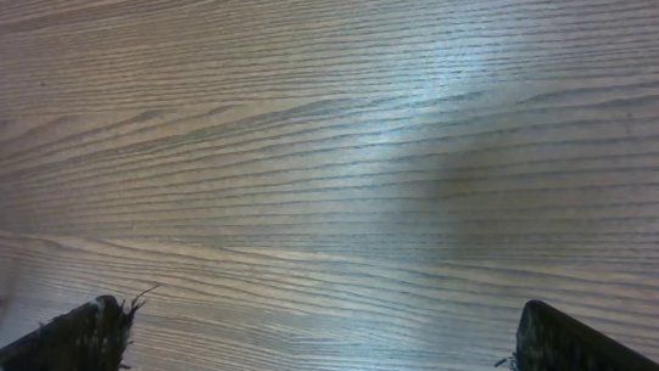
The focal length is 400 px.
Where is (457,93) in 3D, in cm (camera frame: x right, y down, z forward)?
(8.6, -6.3, 26.6)

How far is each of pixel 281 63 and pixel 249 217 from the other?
0.415 feet

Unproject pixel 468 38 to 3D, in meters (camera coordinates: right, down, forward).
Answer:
(0.092, -0.097, 0.258)

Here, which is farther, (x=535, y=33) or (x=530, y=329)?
(x=535, y=33)

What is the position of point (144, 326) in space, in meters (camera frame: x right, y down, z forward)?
(-0.179, 0.137, 0.385)

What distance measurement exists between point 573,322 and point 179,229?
1.079 ft

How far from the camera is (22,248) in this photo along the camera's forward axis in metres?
0.418

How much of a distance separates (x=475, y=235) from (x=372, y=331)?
4.39 inches

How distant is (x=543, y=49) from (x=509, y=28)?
0.082 ft

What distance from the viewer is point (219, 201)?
0.335 m

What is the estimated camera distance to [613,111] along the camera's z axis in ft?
0.790

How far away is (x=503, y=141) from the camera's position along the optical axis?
0.262 metres

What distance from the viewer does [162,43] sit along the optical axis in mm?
326

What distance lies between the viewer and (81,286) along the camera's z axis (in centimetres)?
40.1

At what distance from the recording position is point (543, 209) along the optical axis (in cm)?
26.2

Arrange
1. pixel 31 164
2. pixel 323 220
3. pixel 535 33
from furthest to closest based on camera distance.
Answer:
pixel 31 164 > pixel 323 220 > pixel 535 33

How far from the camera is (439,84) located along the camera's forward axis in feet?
0.880

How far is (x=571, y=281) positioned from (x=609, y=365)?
23.2cm

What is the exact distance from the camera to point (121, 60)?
0.341m

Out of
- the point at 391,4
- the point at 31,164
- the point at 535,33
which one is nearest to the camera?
the point at 535,33

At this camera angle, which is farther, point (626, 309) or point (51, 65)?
point (51, 65)

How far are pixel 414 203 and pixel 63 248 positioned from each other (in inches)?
13.93

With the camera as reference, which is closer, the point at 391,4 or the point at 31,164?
the point at 391,4
